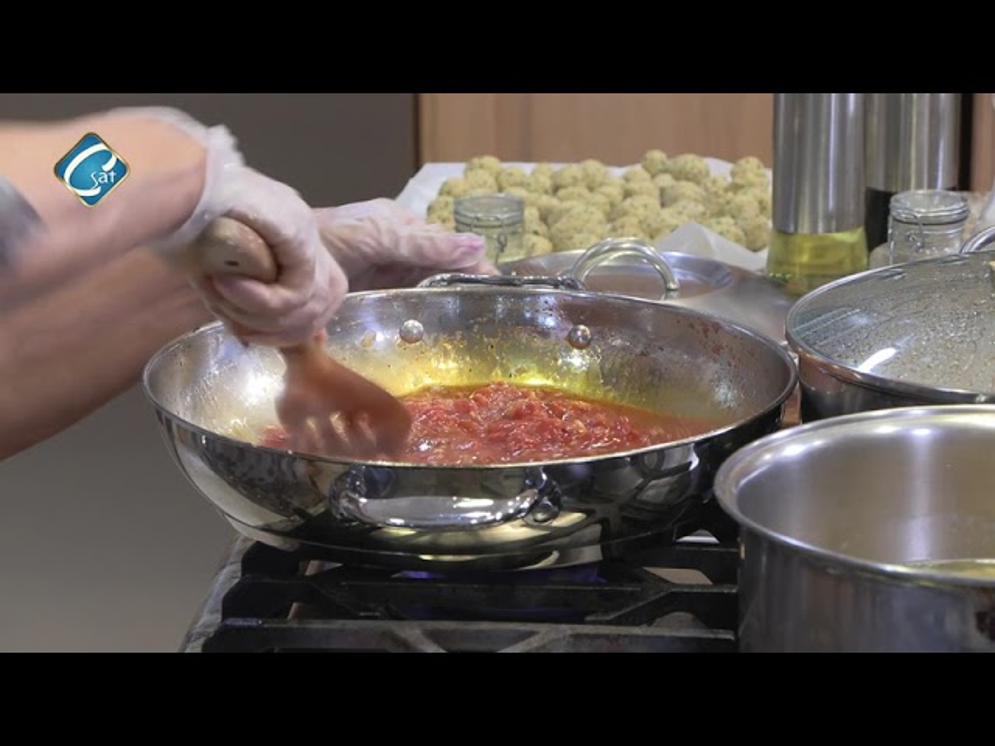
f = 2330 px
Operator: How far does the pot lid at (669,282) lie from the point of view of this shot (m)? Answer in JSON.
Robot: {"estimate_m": 1.38}
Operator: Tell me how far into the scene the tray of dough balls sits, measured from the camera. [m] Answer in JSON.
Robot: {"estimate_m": 1.84}
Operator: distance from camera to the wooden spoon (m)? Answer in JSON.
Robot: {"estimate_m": 1.21}
